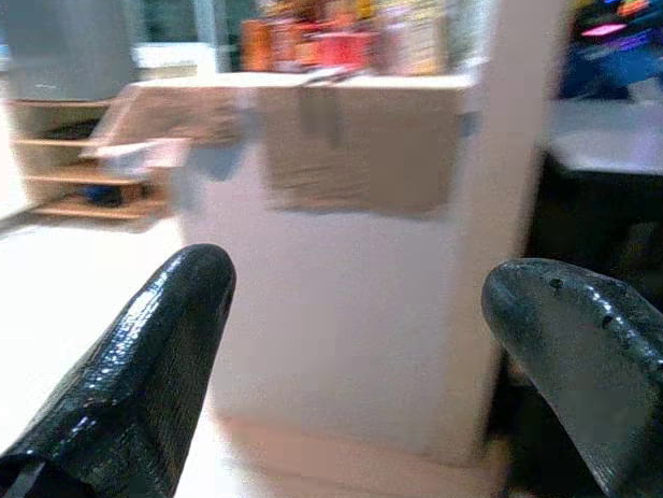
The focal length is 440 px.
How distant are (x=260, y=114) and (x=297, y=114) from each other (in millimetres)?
65

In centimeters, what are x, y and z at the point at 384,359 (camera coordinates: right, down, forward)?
(10.9, 22.8, 90.3)

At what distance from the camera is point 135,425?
0.06 meters

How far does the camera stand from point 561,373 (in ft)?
0.27

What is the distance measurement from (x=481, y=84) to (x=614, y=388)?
64.9 centimetres

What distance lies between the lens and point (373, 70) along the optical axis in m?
1.01

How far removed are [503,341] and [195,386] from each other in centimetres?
6.9

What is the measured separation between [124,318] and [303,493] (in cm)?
96.6

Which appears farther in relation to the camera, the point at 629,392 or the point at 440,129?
the point at 440,129

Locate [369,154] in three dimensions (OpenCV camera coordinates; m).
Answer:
(0.063, -0.156, 0.723)

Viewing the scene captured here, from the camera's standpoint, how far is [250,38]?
3.666 feet

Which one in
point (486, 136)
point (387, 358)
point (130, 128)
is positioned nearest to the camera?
point (486, 136)

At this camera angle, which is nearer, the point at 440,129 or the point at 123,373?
the point at 123,373

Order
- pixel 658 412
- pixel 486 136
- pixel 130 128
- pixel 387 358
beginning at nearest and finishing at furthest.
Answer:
pixel 658 412, pixel 486 136, pixel 130 128, pixel 387 358

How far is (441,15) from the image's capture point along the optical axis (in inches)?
37.45

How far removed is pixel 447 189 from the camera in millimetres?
719

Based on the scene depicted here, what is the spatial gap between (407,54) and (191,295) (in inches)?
39.87

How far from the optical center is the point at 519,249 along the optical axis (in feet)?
2.44

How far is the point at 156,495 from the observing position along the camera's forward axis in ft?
0.21

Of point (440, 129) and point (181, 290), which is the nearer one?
point (181, 290)

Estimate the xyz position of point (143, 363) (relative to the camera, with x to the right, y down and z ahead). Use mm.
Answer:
(-27, 16, 63)

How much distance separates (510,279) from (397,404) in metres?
0.92

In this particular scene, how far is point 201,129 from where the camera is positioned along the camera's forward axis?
76.6 centimetres
